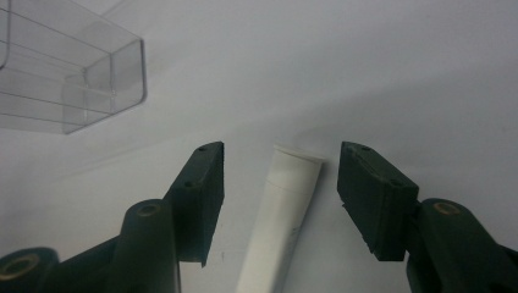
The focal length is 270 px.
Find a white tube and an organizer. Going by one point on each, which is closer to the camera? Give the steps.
White tube: at (296, 166), depth ≈ 12.7 cm
Organizer: at (72, 68), depth ≈ 24.5 cm
Comparison: 12.7 < 24.5
Closer: white tube
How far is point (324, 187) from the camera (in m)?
0.14
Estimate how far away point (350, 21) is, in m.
0.14
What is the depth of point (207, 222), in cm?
7.5
